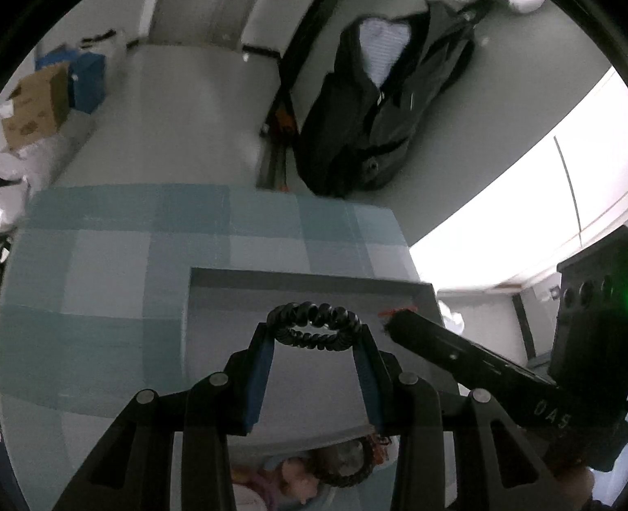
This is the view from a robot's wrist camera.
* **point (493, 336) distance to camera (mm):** 1050
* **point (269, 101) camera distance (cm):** 122
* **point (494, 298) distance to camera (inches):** 48
